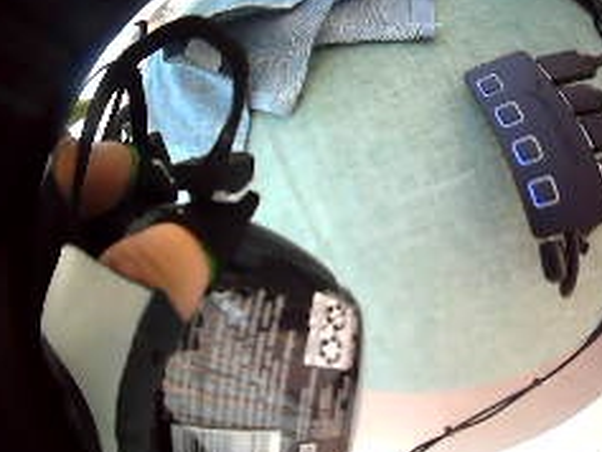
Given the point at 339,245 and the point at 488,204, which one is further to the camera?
the point at 339,245

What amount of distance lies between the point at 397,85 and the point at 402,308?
14.9 cm

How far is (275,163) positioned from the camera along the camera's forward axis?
15.5 cm

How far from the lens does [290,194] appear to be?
15.4 cm

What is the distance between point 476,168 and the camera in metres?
0.082

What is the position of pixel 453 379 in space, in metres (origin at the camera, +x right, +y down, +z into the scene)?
(0.125, 0.137, 0.112)

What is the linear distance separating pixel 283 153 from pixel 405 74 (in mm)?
97

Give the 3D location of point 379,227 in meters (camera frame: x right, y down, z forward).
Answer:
(0.048, 0.000, 0.123)

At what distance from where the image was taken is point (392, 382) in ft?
0.492

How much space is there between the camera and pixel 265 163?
16.1cm

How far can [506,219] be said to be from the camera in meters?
0.076

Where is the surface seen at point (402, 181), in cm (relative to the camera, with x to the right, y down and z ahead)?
(5.7, -2.7, 10.8)

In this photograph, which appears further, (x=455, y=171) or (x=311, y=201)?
(x=311, y=201)

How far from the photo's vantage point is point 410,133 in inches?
3.89

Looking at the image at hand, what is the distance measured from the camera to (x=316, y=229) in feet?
0.491

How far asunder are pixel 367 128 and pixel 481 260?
4.22 inches

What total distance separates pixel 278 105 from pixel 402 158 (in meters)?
0.095

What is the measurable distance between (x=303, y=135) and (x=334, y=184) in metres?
0.041

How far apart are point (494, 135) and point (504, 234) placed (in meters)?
0.059

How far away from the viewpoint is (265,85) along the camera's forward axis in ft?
0.445

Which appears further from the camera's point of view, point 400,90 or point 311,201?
point 311,201
